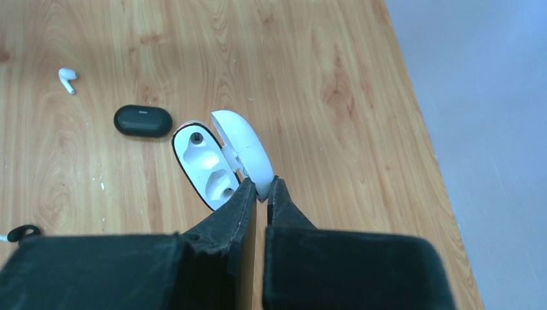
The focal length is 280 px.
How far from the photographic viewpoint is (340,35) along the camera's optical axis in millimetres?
474

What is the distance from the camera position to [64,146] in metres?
0.324

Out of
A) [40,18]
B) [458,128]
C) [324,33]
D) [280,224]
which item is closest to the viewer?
[280,224]

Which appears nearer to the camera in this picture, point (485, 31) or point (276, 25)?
point (485, 31)

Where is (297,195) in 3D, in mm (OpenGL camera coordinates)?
(37, -58, -381)

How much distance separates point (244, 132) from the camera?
0.426 feet

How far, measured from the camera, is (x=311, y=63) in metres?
0.444

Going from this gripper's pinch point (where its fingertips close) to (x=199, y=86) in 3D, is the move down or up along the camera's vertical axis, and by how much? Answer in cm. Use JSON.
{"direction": "up", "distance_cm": 11.1}

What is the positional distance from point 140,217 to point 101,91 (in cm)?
16.8

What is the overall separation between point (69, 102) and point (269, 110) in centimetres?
25.4

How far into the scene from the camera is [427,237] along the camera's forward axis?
41.5 centimetres

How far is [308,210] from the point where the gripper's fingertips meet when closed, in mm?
245

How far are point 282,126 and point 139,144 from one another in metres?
0.193

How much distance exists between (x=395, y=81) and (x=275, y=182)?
42.9 cm

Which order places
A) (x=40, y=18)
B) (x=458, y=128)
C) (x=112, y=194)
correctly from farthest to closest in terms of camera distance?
(x=458, y=128) > (x=40, y=18) > (x=112, y=194)

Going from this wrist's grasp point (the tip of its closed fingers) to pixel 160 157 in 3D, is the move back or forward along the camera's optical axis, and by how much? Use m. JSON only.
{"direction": "forward", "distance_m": 0.199}

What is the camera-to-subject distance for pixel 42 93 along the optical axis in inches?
13.08

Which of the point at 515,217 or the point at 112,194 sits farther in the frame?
the point at 515,217

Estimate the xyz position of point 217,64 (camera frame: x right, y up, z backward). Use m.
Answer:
(-0.078, 0.129, -0.402)

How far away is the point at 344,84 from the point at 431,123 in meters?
0.161

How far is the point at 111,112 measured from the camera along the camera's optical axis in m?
0.347

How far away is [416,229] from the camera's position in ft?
1.358

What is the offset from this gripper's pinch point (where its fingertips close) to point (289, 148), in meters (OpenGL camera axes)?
(0.033, 0.024, -0.247)

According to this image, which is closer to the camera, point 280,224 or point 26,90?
point 280,224

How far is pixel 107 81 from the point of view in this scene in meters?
0.355

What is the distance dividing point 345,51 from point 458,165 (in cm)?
25.5

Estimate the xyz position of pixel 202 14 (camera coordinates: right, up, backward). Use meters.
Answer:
(-0.103, 0.210, -0.417)
